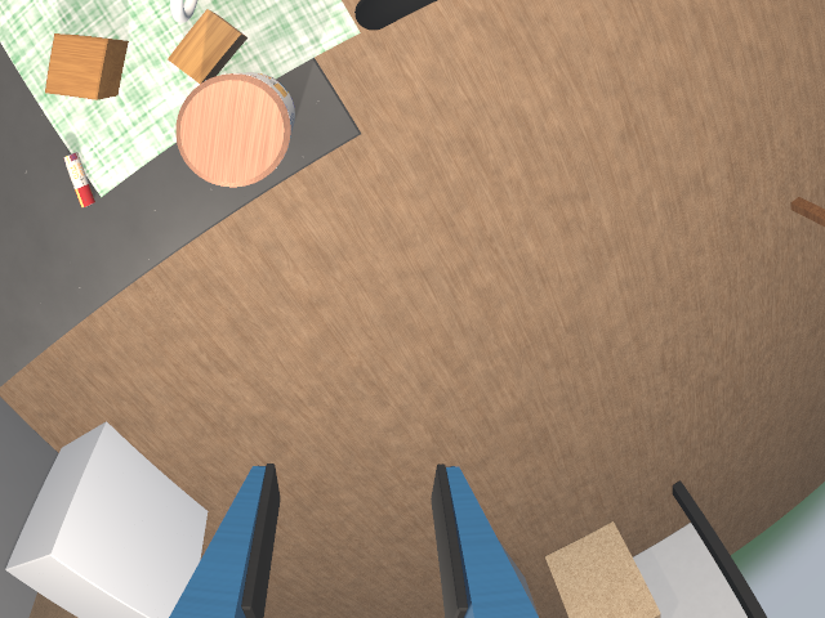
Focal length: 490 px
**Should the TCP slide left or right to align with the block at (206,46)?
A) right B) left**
B

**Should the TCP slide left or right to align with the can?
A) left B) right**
A

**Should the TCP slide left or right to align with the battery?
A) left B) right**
A

